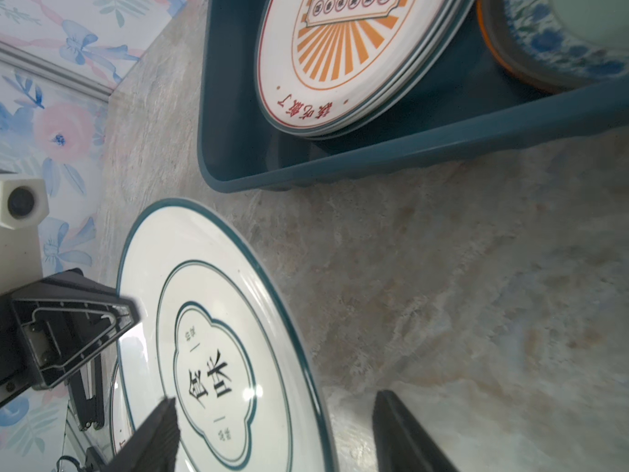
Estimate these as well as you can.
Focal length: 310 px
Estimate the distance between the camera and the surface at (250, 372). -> 0.126 m.
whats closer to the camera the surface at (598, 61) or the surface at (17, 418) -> The surface at (598, 61).
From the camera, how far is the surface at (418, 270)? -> 0.205 m.
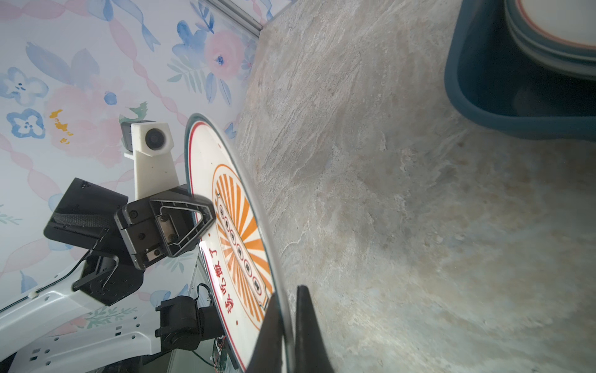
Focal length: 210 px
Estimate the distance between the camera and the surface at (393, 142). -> 0.260 m.
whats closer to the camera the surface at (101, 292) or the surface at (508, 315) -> The surface at (508, 315).
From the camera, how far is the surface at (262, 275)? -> 0.120 m.
